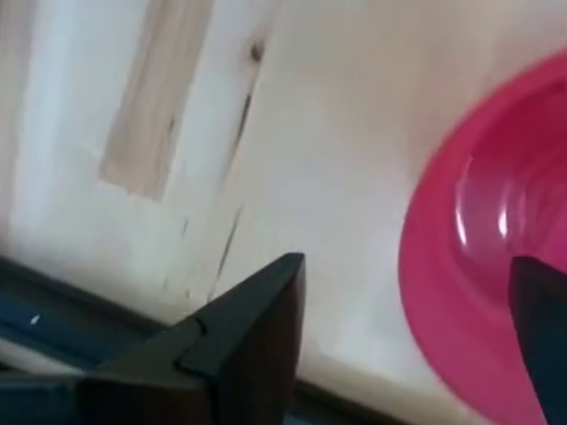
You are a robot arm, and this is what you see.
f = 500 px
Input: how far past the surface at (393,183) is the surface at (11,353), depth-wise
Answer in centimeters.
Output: by 6.6 centimetres
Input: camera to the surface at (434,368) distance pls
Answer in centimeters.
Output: 19.0 centimetres.
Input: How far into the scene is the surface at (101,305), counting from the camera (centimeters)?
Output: It's roughly 22.1 centimetres from the lens.
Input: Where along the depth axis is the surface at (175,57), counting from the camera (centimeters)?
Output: 17.8 centimetres, roughly.
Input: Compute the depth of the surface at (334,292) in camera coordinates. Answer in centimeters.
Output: Its depth is about 19.4 centimetres.
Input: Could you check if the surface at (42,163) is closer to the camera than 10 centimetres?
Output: no
